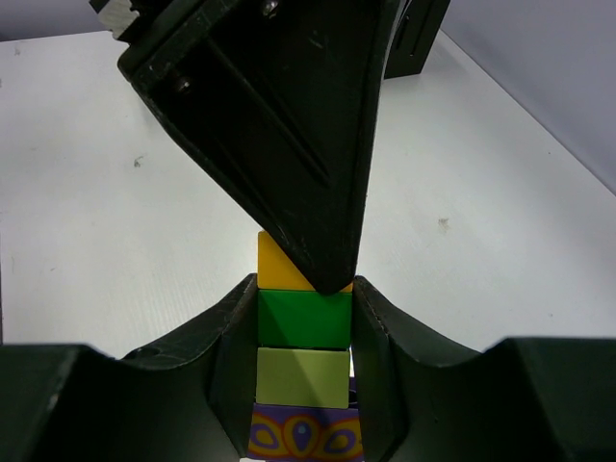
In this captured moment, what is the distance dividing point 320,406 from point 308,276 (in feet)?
0.140

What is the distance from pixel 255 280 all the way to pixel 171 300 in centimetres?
23.8

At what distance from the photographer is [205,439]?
7.0cm

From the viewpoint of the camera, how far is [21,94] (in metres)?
0.471

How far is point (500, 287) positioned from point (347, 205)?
1.138 ft

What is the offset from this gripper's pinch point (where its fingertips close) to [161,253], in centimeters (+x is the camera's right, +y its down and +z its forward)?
(-14.0, 0.3, 22.1)

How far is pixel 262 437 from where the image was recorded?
122 millimetres

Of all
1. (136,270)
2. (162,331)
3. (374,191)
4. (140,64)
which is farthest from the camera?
(374,191)

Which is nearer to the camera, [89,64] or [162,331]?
[162,331]

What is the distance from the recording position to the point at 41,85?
48.4cm

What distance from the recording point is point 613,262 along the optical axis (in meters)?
0.430

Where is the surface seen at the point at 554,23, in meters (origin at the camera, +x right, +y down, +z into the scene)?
(0.361, -0.297, 0.541)

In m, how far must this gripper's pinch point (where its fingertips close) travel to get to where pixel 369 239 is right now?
0.269

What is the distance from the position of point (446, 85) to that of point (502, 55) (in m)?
0.135

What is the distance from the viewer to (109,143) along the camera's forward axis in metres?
0.441

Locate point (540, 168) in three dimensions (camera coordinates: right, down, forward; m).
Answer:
(0.317, -0.081, 0.505)

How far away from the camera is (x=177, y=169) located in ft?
1.416

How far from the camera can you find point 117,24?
0.089m

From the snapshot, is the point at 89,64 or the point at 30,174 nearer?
the point at 30,174

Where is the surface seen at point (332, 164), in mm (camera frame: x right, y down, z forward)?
(8, -19, 108)

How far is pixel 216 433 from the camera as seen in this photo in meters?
0.077

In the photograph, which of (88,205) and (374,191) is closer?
(88,205)

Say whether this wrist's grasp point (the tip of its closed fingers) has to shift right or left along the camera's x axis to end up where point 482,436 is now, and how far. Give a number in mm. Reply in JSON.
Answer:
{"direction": "right", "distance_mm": 20}

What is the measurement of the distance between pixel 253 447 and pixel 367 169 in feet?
0.312

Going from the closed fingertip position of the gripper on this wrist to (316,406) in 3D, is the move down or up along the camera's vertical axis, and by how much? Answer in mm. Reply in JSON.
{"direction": "down", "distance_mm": 37}

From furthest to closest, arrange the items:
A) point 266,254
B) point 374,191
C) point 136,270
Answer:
point 374,191
point 136,270
point 266,254

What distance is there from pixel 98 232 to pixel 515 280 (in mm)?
433
